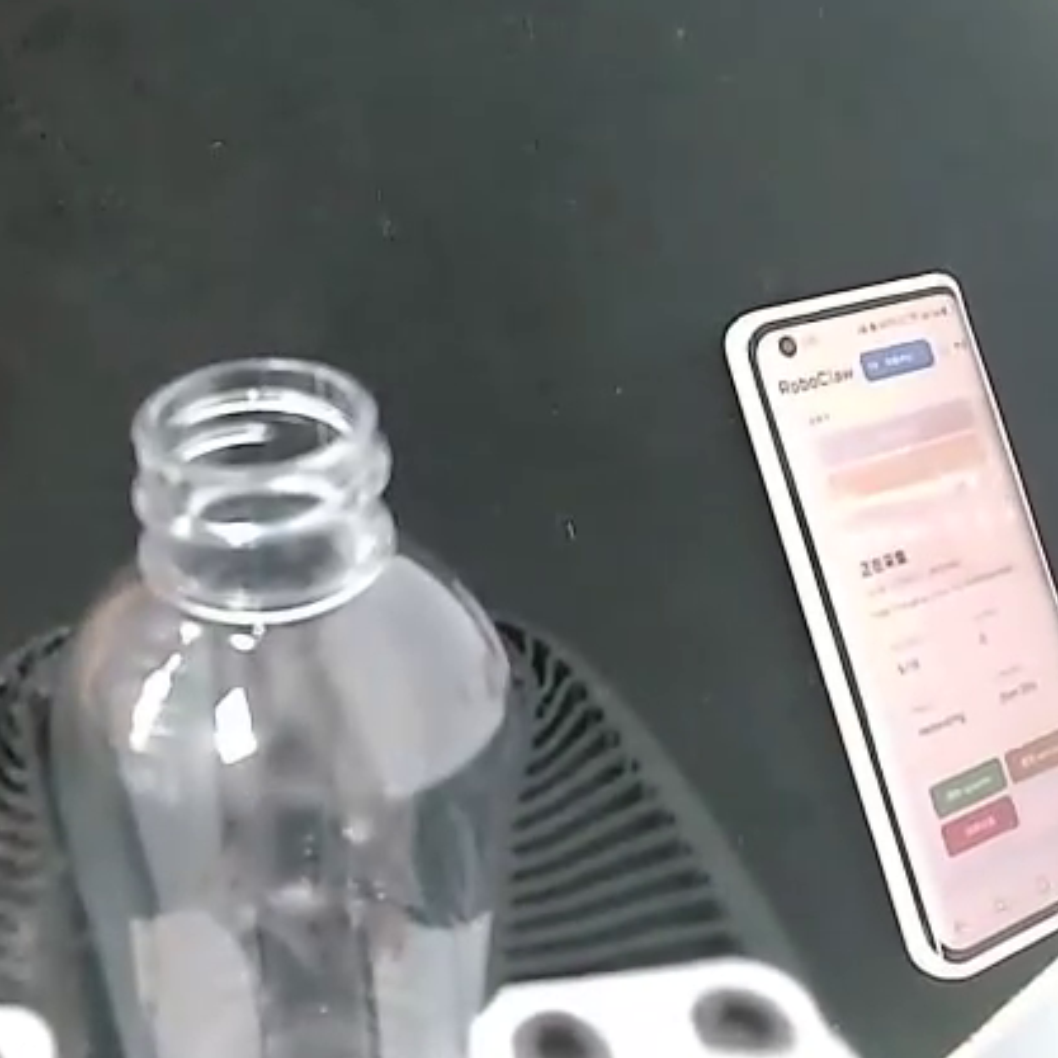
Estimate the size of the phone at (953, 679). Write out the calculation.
True size ≈ 16.0 cm
Edge pixels: (829, 295), (1037, 937)
Size in the image = √((1037 − 829)² + (937 − 295)²) = 675 px
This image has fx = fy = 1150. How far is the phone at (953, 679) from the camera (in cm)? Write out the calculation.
Depth = focal length × true size / size in the image = 1150 × 16.0 / 675 = 27.3 cm
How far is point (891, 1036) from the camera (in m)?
0.255
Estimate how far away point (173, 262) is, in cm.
23.7
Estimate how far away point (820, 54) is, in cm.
29.8
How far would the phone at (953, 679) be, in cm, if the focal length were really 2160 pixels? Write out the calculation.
Depth = focal length × true size / size in the image = 2160 × 16.0 / 675 = 51.2 cm
